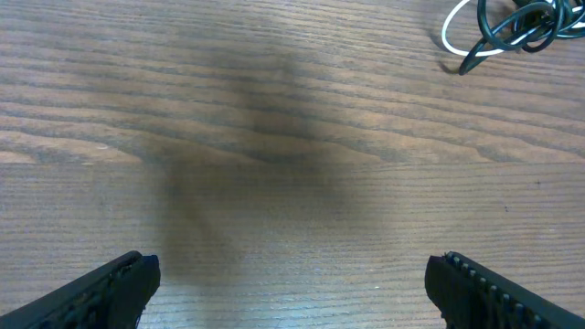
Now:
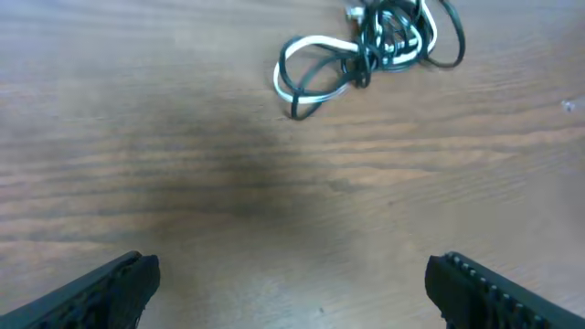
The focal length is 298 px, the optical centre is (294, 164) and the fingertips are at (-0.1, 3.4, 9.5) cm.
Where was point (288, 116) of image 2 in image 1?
[444, 68]
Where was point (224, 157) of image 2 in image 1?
[374, 96]
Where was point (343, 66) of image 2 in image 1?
[513, 23]
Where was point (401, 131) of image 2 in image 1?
[559, 108]
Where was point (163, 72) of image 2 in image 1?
out of view
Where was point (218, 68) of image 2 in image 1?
[376, 3]
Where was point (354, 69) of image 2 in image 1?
[535, 28]
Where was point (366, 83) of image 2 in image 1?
[542, 46]
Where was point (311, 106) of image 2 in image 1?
[477, 61]
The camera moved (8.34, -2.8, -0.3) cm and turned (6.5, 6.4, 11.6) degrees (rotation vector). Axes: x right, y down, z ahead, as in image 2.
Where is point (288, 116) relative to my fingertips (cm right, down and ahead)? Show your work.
Same point in image 1: (444, 68)
Lens distortion: small
With the camera's turn undone = (444, 68) rotated by (-6.5, -6.4, -11.6) degrees = (383, 85)
Disparity in x = 383 − 288 = 95 px
Pixels from centre = 383 − 294 = 89 px
Depth = (focal length × move right − pixels from centre × move ahead) ÷ disparity = (298 × 8.34 − 89 × (-0.3)) ÷ 95 = (2485.32 − (-26.7)) ÷ 95 = 2512.02 ÷ 95 = 26.4 cm
Right of the camera = (x − centre x) × depth ÷ focal length = (288 − 294) × 26.4 ÷ 298 = -0.5 cm
Down from the camera = (y − centre y) × depth ÷ focal length = (116 − 164) × 26.4 ÷ 298 = -4.3 cm
From the fingertips = (right, down, depth) − fingertips = (-0.5, -4.3, 26.4) − (-0.1, 3.4, 9.5) = (-0.4, -7.7, 16.9) cm
If I closed now, would that point be between the fingertips? no
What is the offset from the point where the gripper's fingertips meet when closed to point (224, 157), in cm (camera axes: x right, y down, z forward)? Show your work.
Same point in image 1: (374, 96)
Lens distortion: small
With the camera's turn undone = (374, 96) rotated by (-6.5, -6.4, -11.6) degrees = (327, 121)
Disparity in x = 327 − 224 = 103 px
Pixels from centre = 327 − 294 = 33 px
Depth = (focal length × move right − pixels from centre × move ahead) ÷ disparity = (298 × 8.34 − 33 × (-0.3)) ÷ 103 = (2485.32 − (-9.9)) ÷ 103 = 2495.22 ÷ 103 = 24.2 cm
Right of the camera = (x − centre x) × depth ÷ focal length = (224 − 294) × 24.2 ÷ 298 = -5.7 cm
Down from the camera = (y − centre y) × depth ÷ focal length = (157 − 164) × 24.2 ÷ 298 = -0.6 cm
From the fingertips = (right, down, depth) − fingertips = (-5.7, -0.6, 24.2) − (-0.1, 3.4, 9.5) = (-5.6, -4.0, 14.7) cm
If I closed now, would that point be between the fingertips? no
